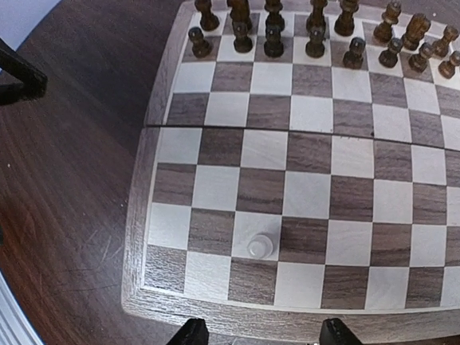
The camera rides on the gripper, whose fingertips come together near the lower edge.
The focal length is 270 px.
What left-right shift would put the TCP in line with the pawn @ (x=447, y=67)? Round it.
16 centimetres to the right
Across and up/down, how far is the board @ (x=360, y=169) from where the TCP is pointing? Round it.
7 centimetres to the right and 3 centimetres up
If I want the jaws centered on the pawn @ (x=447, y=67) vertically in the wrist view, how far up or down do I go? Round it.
11 centimetres up
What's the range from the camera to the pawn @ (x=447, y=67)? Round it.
approx. 17 centimetres
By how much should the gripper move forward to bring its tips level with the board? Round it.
approx. 10 centimetres
